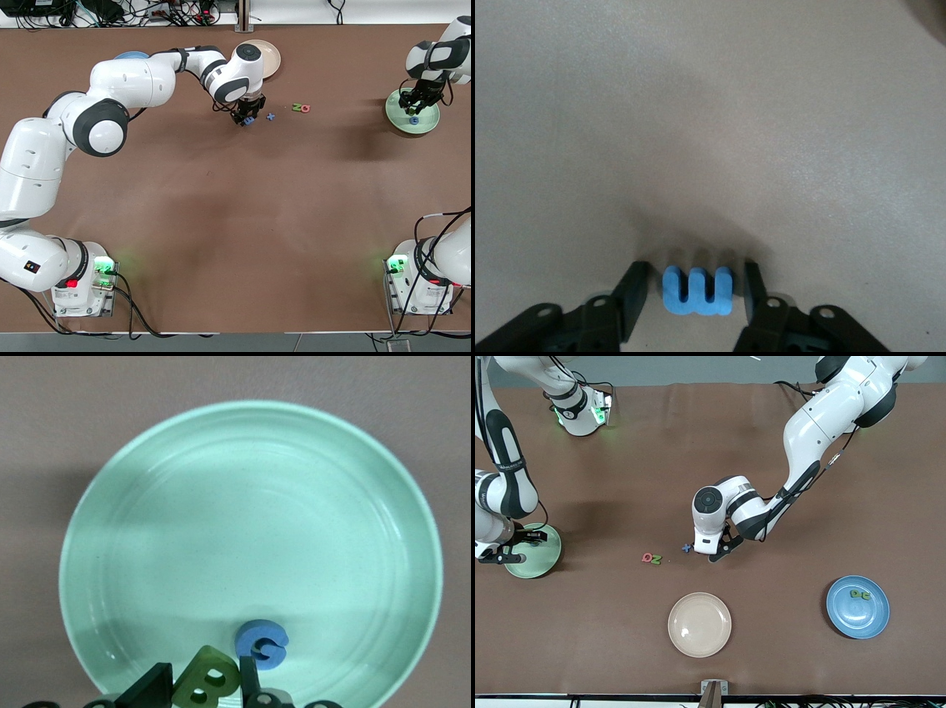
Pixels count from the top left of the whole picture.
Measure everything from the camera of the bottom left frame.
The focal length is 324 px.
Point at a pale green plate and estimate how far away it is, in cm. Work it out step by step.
Pixel: (122, 523)
Opposite edges: (66, 535), (442, 572)
Size in pixels = sqrt((442 - 66)^2 + (572 - 535)^2) = 378 px
Real size: about 18.6 cm
Depth = focal length * real size / size in pixels = 324 * 18.6 / 378 = 15.9 cm
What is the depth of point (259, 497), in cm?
17.2
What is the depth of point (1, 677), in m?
0.21
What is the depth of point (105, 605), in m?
0.18
